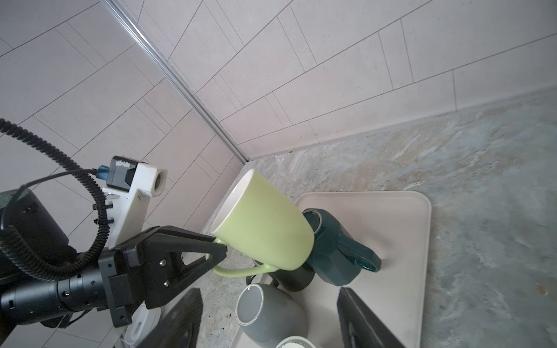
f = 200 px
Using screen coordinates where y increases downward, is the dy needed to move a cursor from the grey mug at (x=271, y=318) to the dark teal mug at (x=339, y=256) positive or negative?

Negative

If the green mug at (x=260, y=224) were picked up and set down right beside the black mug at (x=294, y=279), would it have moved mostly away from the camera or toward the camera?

Away from the camera

